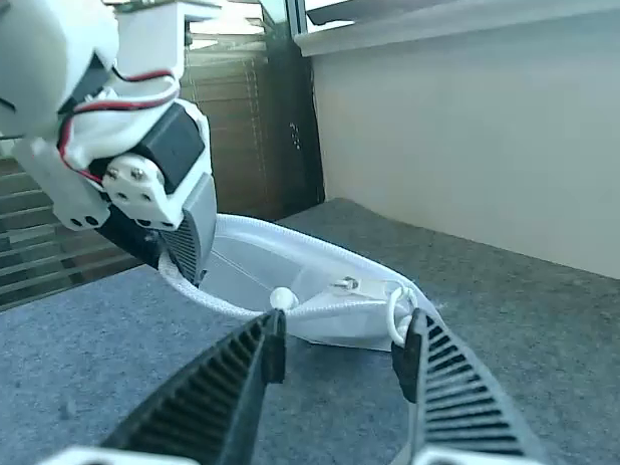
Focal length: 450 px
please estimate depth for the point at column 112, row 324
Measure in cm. 45.2 cm.
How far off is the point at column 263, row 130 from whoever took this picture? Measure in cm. 72.1 cm.
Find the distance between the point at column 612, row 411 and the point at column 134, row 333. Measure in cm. 38.7 cm.
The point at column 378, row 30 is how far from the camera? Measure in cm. 55.1 cm.
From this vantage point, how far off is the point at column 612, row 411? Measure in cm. 27.7 cm.
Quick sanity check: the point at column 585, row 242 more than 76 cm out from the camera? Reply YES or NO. NO.
